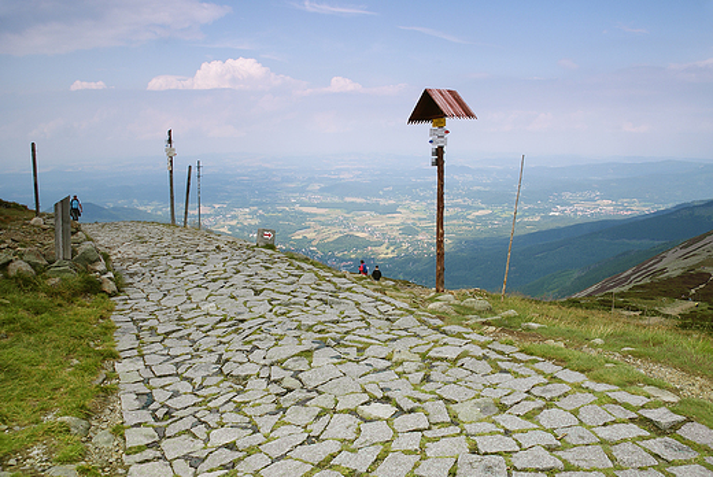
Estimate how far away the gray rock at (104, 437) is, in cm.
463.7
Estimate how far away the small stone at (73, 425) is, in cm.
473.4
